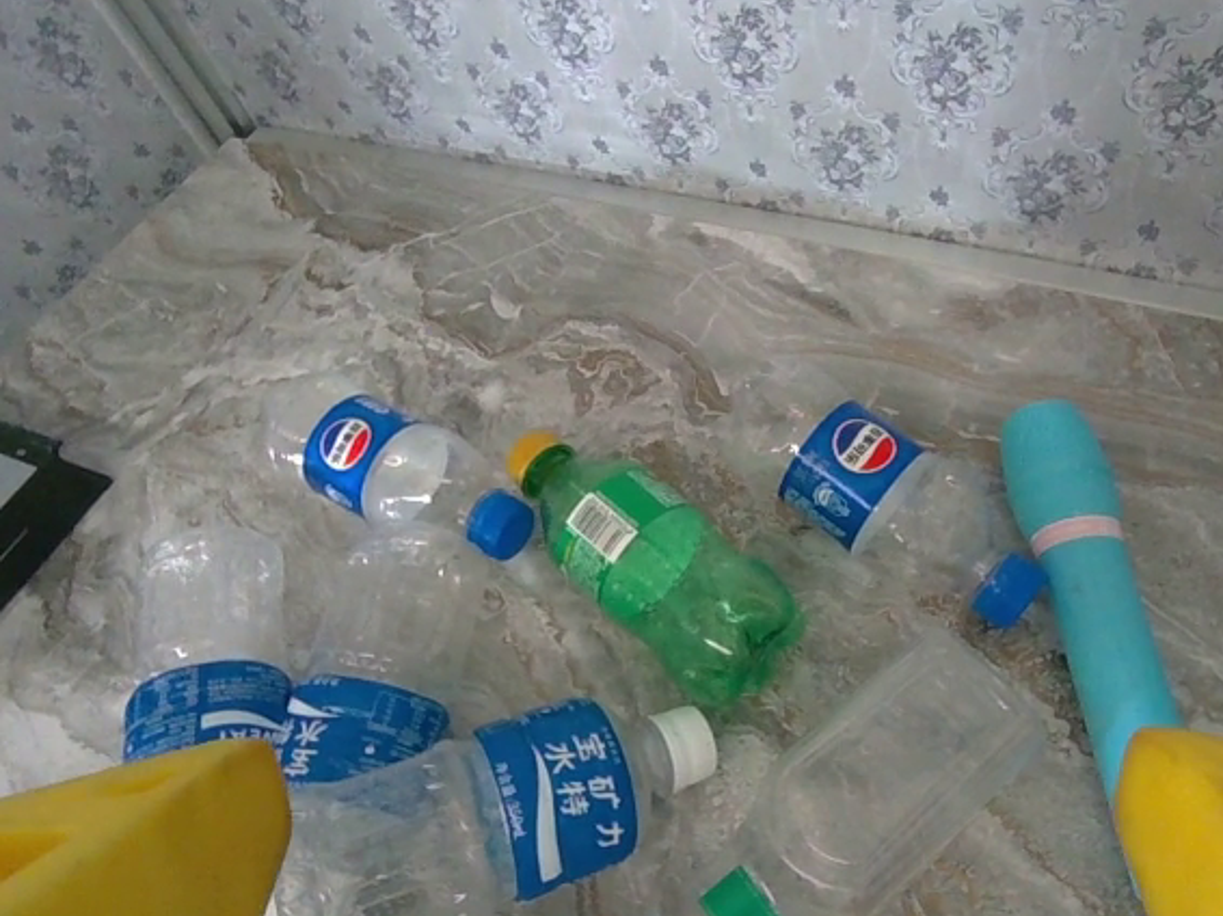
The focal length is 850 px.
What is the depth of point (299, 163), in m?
0.650
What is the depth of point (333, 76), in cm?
63.2
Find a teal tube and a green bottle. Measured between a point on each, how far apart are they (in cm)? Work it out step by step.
Teal tube: pixel (1081, 564), depth ≈ 34.1 cm
Green bottle: pixel (660, 573), depth ≈ 34.4 cm
Offset in the image plane ≈ 17.1 cm
Depth offset = 34.4 − 34.1 = 0.3 cm
Total distance = √(offset in the image plane² + depth offset²) = √(17.1² + 0.3²) = 17.1 cm
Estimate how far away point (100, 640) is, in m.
0.433
